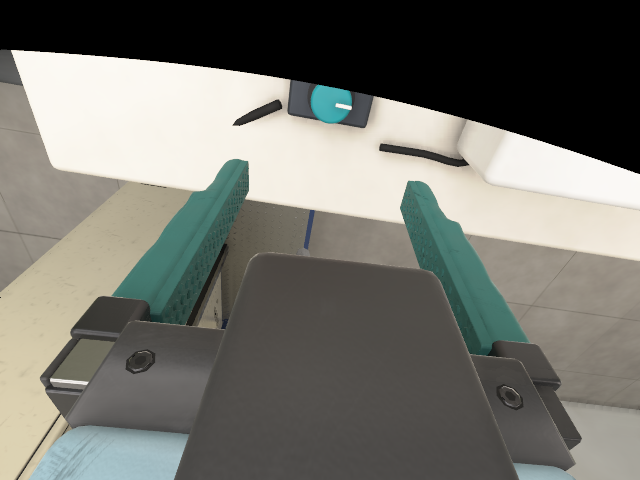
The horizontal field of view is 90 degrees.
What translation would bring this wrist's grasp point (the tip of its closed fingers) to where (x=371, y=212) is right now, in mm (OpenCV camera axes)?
(75, -13, 319)

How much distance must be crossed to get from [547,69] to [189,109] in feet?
1.47

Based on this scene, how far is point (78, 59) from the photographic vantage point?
1.223 ft

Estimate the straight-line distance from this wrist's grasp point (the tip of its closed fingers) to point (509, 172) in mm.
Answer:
250

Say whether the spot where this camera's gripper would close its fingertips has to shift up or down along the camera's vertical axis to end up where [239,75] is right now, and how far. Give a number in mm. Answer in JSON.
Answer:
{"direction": "up", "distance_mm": 166}

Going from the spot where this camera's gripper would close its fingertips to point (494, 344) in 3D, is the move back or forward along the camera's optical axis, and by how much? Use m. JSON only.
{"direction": "back", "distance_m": 0.085}

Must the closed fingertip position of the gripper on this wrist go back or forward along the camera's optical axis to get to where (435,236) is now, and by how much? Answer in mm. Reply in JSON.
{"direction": "back", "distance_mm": 45}

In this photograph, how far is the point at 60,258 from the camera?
2.252 feet

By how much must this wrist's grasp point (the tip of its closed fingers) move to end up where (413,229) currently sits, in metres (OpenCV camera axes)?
(0.038, 0.024, -0.023)

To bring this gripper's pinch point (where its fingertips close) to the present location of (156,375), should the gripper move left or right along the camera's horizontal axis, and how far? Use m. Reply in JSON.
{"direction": "left", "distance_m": 0.032}

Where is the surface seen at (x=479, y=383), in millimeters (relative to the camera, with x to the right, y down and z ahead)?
(18, 17, 37)

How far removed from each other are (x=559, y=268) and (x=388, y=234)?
84.0cm

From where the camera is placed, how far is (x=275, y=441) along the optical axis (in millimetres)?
29

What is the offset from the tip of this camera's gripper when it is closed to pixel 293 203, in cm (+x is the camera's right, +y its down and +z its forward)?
(-4.3, -2.6, 31.3)

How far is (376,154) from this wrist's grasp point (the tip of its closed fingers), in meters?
0.29

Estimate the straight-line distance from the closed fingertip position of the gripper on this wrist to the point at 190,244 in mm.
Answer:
84

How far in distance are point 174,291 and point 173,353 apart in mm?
30

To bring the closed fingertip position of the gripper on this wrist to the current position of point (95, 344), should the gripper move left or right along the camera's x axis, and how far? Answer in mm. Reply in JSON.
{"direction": "left", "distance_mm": 51}

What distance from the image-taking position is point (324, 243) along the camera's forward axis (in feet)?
4.74

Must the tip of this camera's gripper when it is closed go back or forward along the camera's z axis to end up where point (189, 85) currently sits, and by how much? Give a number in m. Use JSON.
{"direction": "forward", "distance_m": 0.220}
